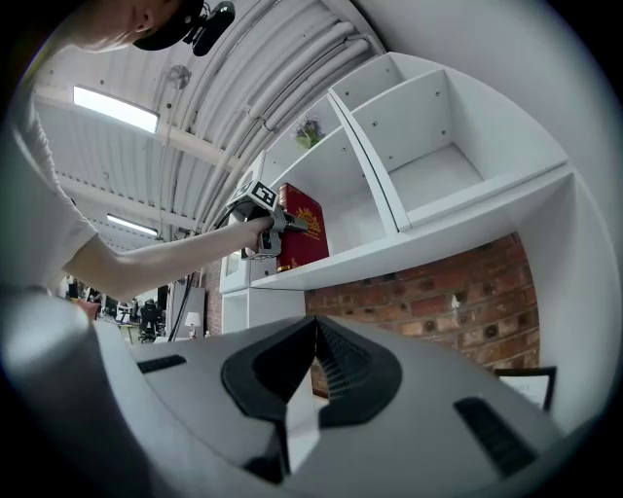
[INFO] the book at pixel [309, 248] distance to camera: 40 cm
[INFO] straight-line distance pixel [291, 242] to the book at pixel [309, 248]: 6 cm
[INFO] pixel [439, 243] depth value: 19 cm
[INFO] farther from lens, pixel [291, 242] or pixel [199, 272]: pixel [199, 272]
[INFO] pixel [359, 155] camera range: 24 cm
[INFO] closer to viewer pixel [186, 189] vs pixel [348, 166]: pixel [348, 166]
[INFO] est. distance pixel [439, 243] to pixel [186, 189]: 298 cm
